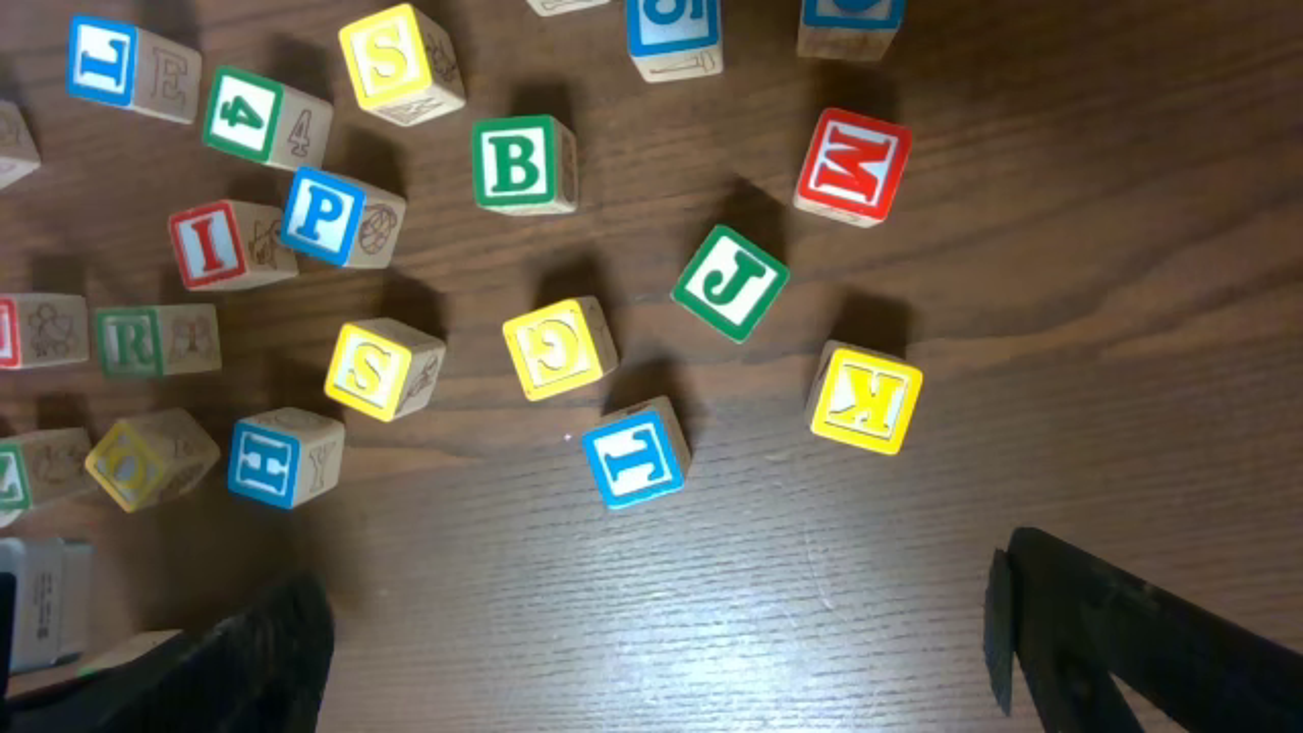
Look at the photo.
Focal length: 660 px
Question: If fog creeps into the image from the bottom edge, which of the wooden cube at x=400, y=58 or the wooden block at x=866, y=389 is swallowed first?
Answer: the wooden block

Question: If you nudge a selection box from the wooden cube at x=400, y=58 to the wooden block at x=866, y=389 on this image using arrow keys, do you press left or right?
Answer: right

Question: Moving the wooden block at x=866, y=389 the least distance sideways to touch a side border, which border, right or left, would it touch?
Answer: right

